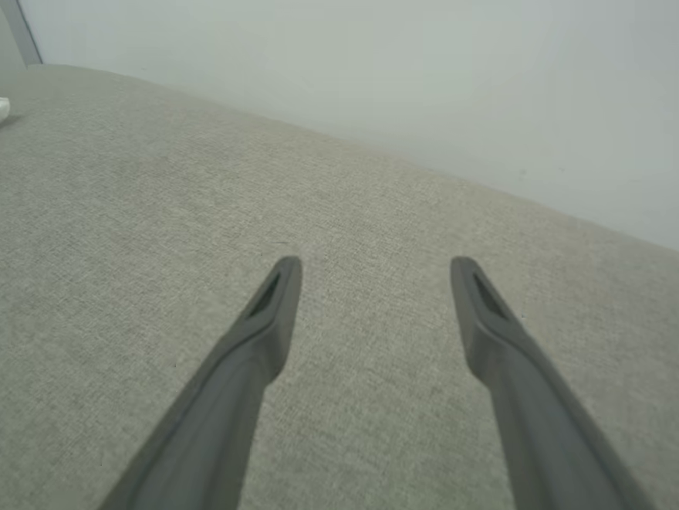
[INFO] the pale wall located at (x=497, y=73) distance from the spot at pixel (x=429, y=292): 303 mm
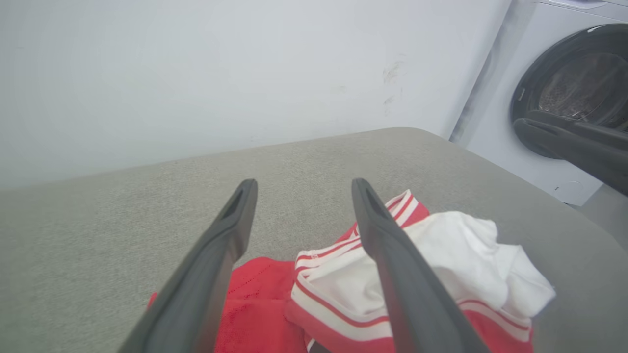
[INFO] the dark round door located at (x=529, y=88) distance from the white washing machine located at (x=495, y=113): 139 mm
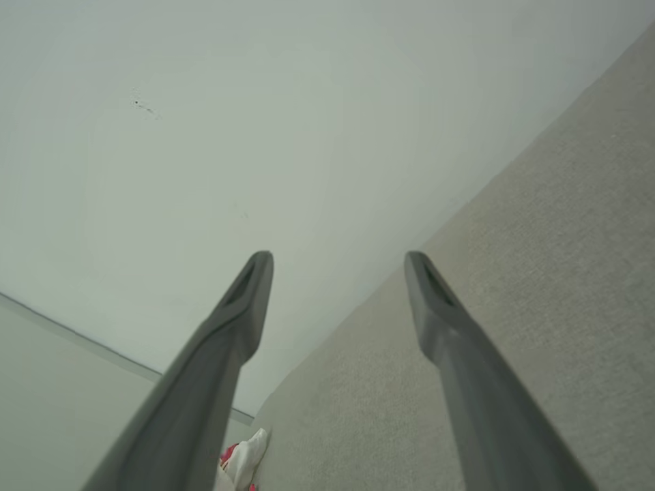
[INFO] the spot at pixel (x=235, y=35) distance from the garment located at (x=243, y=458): 662 mm
